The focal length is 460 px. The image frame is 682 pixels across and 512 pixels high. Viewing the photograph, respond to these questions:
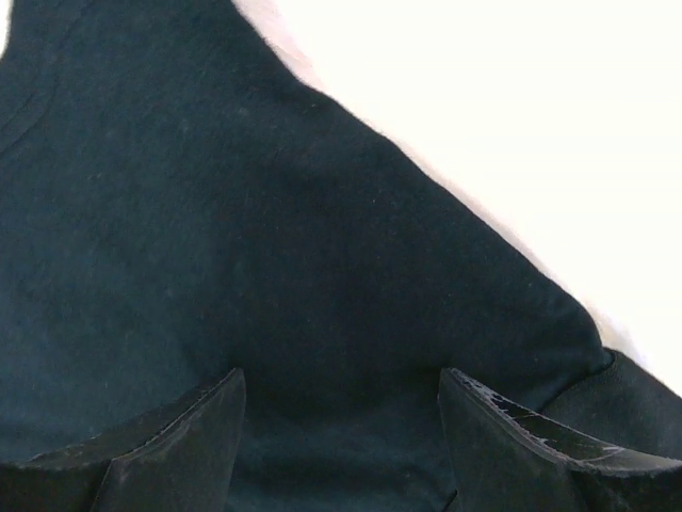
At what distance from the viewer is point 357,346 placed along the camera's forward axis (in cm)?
14.6

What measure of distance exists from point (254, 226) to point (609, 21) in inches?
4.25

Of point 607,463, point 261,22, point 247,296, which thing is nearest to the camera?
point 607,463

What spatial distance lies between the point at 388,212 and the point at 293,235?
0.093ft

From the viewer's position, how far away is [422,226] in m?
0.133

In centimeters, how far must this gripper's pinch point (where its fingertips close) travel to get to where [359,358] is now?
0.8

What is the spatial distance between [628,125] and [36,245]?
6.82 inches

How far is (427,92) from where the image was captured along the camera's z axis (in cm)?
12.4

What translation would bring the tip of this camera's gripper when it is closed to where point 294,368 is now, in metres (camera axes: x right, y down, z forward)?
(-0.014, -0.002, 0.002)

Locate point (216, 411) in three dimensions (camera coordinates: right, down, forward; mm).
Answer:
(-30, 38, 112)

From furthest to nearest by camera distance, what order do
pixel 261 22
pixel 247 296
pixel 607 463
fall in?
pixel 247 296
pixel 261 22
pixel 607 463

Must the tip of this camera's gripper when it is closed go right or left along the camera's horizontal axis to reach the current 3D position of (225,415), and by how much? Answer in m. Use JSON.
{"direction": "left", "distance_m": 0.030}

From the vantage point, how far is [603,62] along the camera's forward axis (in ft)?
0.391

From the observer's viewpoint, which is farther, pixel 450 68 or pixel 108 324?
pixel 108 324

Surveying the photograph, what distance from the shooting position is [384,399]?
15.3cm

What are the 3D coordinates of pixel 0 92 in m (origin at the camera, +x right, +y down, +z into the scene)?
(-0.093, -0.045, 0.127)

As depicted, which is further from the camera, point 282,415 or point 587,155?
point 282,415

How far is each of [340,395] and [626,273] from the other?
0.097 meters

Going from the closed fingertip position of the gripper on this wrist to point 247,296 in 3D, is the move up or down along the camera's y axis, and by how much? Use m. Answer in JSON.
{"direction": "up", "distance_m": 0.026}

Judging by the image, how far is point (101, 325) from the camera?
145 millimetres

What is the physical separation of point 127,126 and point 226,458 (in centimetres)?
9.3

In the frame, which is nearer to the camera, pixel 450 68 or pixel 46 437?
pixel 450 68

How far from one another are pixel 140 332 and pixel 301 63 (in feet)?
0.309

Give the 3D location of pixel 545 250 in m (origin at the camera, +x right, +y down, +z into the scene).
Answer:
(0.061, -0.002, 0.137)

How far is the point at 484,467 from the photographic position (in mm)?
96

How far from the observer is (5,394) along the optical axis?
0.153 meters

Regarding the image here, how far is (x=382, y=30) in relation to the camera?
0.391 ft
